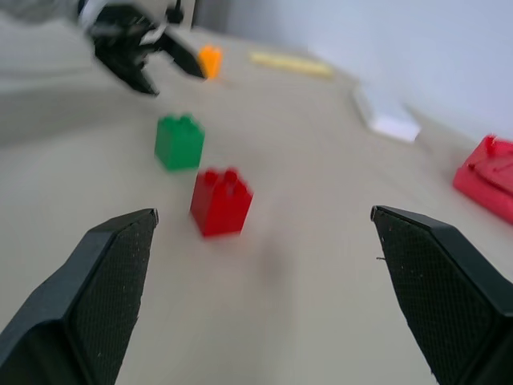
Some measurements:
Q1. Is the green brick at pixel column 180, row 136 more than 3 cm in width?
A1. Yes

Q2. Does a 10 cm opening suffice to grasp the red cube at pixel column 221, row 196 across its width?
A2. Yes

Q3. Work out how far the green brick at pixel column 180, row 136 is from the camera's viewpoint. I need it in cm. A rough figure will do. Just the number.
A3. 26

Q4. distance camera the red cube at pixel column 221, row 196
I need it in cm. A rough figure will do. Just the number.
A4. 21

